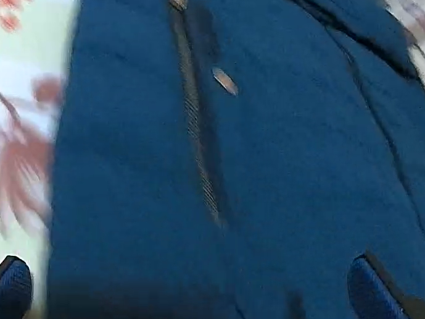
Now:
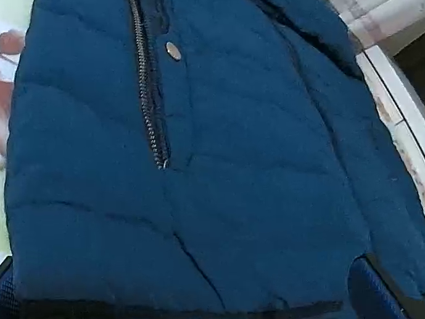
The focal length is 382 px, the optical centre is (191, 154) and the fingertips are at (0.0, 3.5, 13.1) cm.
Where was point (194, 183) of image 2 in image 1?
[250, 235]
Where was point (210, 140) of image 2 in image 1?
[267, 180]
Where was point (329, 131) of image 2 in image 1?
[390, 147]
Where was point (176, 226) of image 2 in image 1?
[230, 288]
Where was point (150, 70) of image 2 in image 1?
[200, 107]
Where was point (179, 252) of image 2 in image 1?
[234, 318]
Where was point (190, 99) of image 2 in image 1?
[244, 135]
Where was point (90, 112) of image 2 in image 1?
[137, 166]
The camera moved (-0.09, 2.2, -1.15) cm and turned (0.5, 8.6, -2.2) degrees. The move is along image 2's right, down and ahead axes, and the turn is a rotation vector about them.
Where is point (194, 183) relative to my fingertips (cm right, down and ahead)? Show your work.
Match in image 1: (250, 235)
Lens distortion: small
Without the rotation = (250, 235) rotated by (-0.5, -8.6, 2.2) degrees = (189, 239)
Shift in y = 239 - 183 = 56 px
Pixels from centre = 239 - 154 = 85 px
Depth = (focal length · move down - pixels from centre · move ahead) / shift = (382 · 2.2 - 85 · (-1.15)) / 56 = (840.4 - (-97.75)) / 56 = 938.15 / 56 = 16.8 cm
Right of the camera = (x - centre x) · depth / focal length = (194 - 191) · 16.8 / 382 = 0.1 cm
Down from the camera = (y - centre y) · depth / focal length = (183 - 154) · 16.8 / 382 = 1.3 cm
Offset = (right, down, depth) - fingertips = (0.1, 1.3, 16.8) - (0.0, 3.5, 13.1) = (0.1, -2.2, 3.7) cm
Between the fingers? no
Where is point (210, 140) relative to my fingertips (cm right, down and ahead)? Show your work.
Match in image 1: (267, 180)
Lens distortion: small
Without the rotation = (267, 180) rotated by (-0.5, -8.6, 2.2) degrees = (208, 185)
Shift in y = 185 - 140 = 45 px
Pixels from centre = 185 - 154 = 31 px
Depth = (focal length · move down - pixels from centre · move ahead) / shift = (382 · 2.2 - 31 · (-1.15)) / 45 = (840.4 - (-35.65)) / 45 = 876.05 / 45 = 19.5 cm
Right of the camera = (x - centre x) · depth / focal length = (210 - 191) · 19.5 / 382 = 1.0 cm
Down from the camera = (y - centre y) · depth / focal length = (140 - 154) · 19.5 / 382 = -0.7 cm
Offset = (right, down, depth) - fingertips = (1.0, -0.7, 19.5) - (0.0, 3.5, 13.1) = (1.0, -4.2, 6.4) cm
Between the fingers? no
